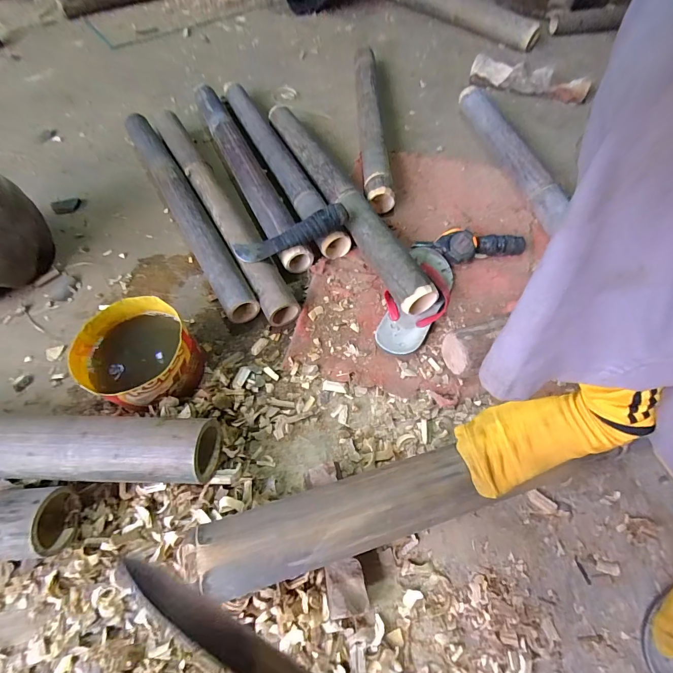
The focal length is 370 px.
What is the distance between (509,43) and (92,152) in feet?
3.660

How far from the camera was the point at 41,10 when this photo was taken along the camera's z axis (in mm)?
1291

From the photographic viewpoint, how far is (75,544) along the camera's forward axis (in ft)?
1.454

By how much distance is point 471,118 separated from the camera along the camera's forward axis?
0.839m

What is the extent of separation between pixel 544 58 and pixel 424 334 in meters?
0.946

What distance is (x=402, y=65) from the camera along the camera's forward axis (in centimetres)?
99.2

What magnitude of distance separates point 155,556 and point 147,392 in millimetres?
193

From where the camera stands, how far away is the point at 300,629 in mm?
404

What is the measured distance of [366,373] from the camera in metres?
0.564

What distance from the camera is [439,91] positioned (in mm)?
926

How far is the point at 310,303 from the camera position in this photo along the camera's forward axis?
62.9 centimetres

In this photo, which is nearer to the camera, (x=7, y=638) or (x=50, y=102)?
(x=7, y=638)

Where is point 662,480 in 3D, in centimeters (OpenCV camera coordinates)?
(43.6, 19.3, 48.9)

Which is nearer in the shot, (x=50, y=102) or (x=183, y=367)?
(x=183, y=367)

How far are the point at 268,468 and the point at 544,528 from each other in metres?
0.366

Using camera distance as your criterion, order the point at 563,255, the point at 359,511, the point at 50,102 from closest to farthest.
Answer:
the point at 563,255 → the point at 359,511 → the point at 50,102

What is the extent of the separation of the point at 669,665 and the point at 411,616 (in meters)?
0.270

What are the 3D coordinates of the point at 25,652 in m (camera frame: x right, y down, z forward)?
(-0.340, 0.346, 0.400)

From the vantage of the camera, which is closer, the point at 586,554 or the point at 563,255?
the point at 563,255

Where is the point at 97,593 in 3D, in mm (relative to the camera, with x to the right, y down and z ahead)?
(-271, 291, 415)

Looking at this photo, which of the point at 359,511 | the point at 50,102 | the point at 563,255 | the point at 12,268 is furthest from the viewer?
the point at 50,102

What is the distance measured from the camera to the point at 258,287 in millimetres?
599

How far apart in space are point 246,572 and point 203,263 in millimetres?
470
